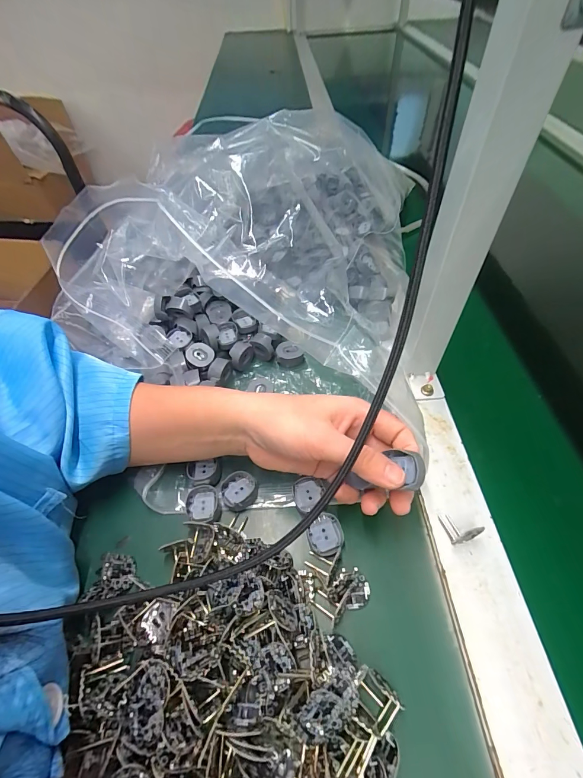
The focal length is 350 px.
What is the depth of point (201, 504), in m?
0.27
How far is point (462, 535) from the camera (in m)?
0.24
